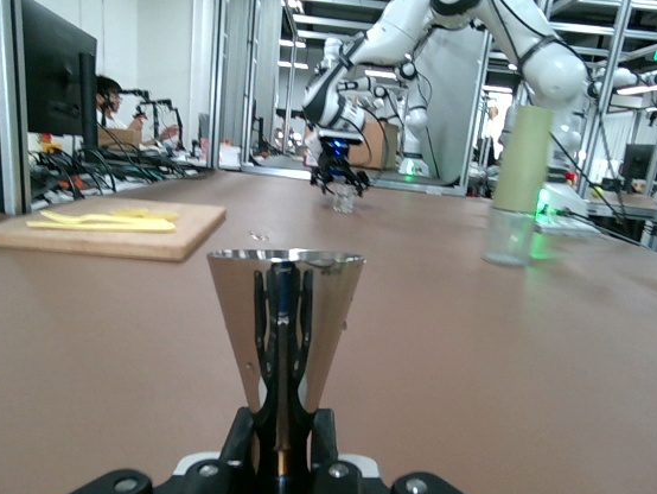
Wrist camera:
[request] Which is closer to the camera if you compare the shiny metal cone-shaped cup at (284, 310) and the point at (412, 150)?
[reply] the shiny metal cone-shaped cup at (284, 310)
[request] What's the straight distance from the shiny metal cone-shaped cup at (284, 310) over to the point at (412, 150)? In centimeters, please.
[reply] around 306.5 centimeters
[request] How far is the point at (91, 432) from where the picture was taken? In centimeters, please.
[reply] around 22.3 centimeters
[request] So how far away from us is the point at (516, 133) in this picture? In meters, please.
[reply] around 0.683 meters
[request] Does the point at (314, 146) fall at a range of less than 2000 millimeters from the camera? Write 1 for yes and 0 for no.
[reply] 1
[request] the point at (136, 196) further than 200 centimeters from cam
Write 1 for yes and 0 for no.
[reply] 0
